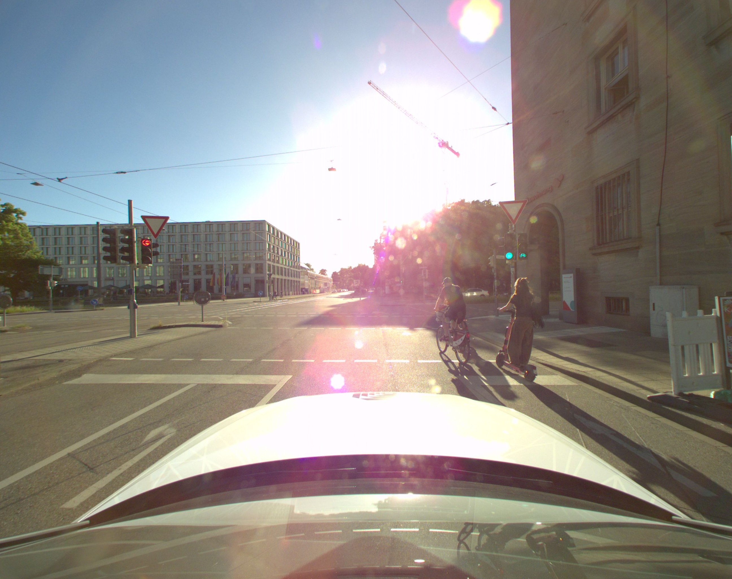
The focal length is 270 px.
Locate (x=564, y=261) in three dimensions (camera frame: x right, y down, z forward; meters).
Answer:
(7.51, -1.00, 10.65)

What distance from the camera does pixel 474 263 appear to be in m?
42.5

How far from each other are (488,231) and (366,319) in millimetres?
35567

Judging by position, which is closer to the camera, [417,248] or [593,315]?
[593,315]

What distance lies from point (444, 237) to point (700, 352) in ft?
132

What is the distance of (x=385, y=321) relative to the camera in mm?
13724

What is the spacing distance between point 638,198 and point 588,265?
8.19ft

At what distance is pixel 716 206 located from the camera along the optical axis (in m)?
5.88

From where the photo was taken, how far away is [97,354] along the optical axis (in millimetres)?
6565

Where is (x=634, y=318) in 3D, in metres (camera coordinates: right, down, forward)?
(7.53, 0.86, 7.82)

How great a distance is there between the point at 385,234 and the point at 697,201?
46056 mm

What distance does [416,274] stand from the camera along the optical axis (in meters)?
44.0

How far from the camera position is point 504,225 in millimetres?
44421

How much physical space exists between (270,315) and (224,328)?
551cm

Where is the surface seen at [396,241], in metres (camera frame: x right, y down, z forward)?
(4.28, -7.71, 46.55)

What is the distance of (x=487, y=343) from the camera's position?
784cm

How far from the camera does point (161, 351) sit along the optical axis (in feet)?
22.8

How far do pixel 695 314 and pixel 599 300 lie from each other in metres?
6.53

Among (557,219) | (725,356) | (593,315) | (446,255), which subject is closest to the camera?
(725,356)

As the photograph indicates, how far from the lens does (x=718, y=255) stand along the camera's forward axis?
19.3 feet

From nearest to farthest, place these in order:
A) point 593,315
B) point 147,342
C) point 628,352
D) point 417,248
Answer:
point 628,352, point 147,342, point 593,315, point 417,248

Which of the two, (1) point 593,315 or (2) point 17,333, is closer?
(1) point 593,315

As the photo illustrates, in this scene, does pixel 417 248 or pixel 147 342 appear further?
pixel 417 248
